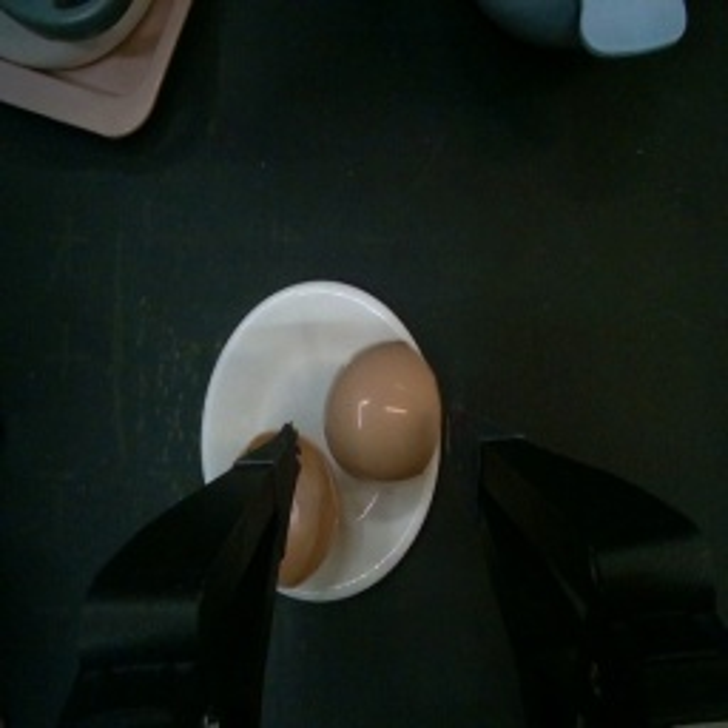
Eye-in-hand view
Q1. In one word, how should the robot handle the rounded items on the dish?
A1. Gently

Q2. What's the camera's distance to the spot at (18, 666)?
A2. Its depth is about 0.203m.

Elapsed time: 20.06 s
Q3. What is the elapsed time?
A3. The elapsed time is 20.06 s.

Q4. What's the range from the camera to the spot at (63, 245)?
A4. Somewhere near 0.218m.

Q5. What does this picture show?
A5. A black gripper reaches over a white oval dish holding two smooth, tan, egg-like objects on a dark surface, with parts of other items at the top edge.

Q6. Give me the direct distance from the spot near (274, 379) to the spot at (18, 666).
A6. That's roughly 0.154m.

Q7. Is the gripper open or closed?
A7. It is open.

